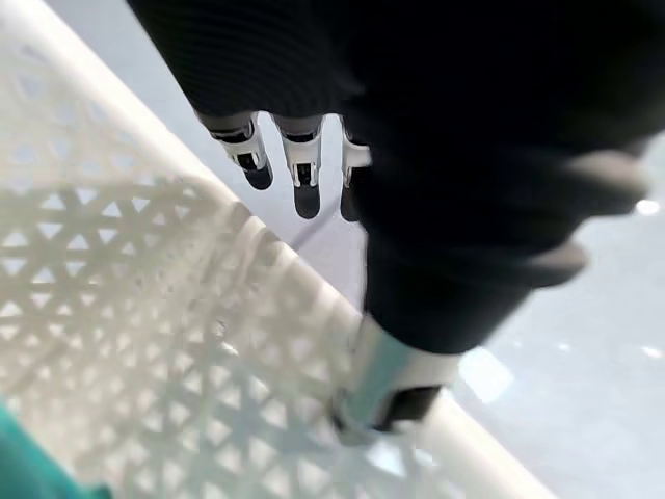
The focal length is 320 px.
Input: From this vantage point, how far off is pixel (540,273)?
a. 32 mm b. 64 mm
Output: b. 64 mm
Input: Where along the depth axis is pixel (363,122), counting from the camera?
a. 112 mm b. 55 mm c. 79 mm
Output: b. 55 mm
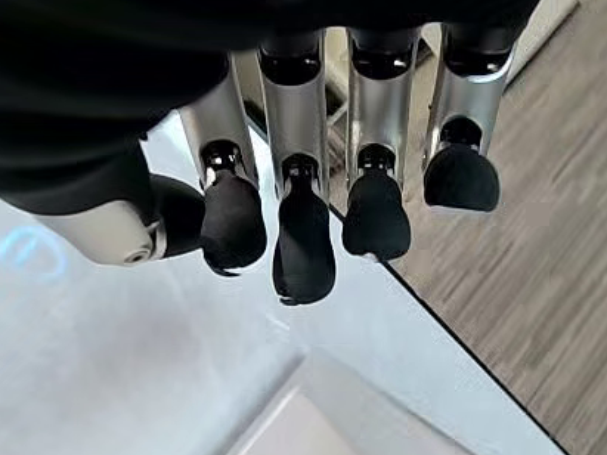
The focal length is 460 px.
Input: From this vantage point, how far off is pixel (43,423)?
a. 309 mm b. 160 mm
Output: a. 309 mm
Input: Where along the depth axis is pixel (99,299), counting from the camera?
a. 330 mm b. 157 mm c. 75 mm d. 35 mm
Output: a. 330 mm
